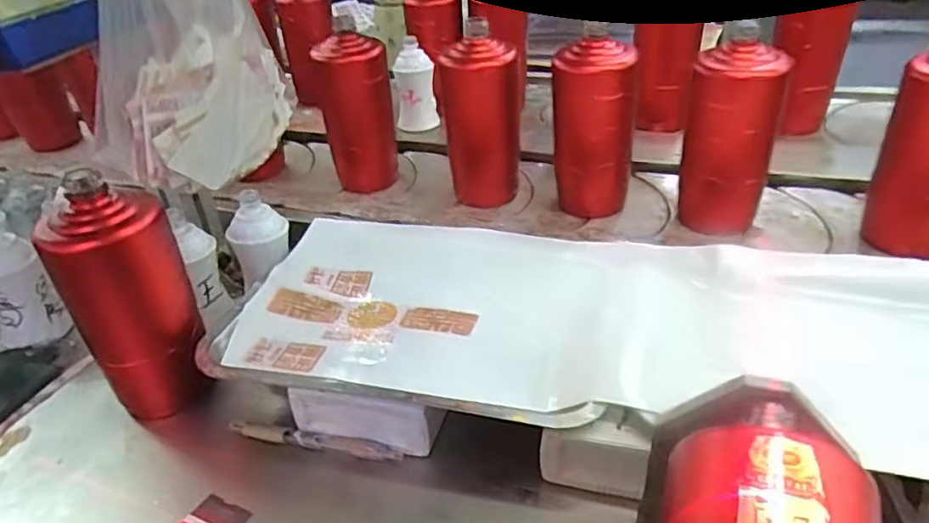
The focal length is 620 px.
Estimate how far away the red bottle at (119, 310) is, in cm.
47.0
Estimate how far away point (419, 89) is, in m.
0.826
